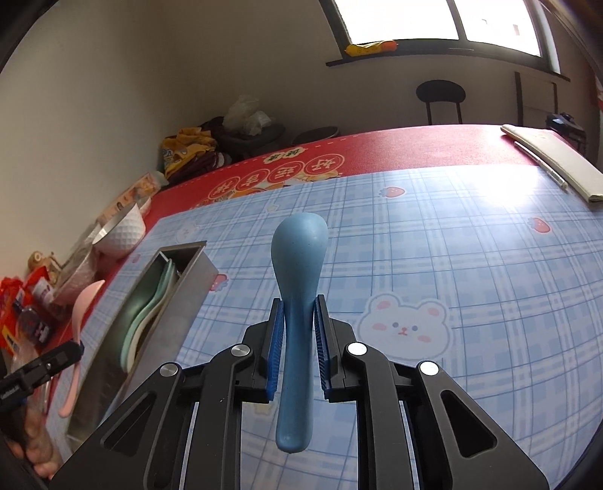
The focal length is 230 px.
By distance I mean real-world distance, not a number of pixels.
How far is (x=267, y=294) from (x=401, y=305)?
4.49 inches

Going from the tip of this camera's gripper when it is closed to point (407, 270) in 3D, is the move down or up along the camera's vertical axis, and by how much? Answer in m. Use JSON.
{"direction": "up", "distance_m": 0.021}

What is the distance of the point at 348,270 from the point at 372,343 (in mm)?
69

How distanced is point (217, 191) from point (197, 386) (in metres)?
0.449

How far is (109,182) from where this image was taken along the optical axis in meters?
0.658

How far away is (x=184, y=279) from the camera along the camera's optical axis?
0.642 ft

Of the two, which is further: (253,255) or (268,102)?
(268,102)

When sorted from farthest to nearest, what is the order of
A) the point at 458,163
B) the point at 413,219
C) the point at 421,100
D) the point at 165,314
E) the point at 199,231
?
the point at 421,100 → the point at 199,231 → the point at 458,163 → the point at 413,219 → the point at 165,314

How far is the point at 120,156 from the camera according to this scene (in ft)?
2.264

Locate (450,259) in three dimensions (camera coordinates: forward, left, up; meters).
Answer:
(0.159, -0.124, -0.008)

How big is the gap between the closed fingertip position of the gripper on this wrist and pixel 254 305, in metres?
0.079

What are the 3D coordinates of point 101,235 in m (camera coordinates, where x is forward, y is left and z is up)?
(0.424, 0.485, 0.038)

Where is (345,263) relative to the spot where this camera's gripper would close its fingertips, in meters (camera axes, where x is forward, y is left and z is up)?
(0.070, -0.040, 0.025)

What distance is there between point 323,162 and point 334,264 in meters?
0.240

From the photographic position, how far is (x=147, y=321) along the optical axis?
0.668ft

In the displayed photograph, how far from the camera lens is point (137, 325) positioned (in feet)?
0.655

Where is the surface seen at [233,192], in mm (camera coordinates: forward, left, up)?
(417, 120, 109)

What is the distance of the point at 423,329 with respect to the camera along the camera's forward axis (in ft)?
0.429

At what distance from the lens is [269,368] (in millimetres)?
74

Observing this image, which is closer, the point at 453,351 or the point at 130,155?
the point at 453,351

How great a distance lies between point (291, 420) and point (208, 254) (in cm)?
24.3

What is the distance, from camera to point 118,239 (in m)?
0.378

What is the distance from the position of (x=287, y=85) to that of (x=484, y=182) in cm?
109.0

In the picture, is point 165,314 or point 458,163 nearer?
point 165,314

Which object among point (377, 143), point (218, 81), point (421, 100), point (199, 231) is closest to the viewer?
point (199, 231)

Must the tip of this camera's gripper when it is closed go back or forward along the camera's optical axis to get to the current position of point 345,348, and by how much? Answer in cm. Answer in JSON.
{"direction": "back", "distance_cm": 5.3}

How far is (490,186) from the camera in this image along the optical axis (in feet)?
0.646
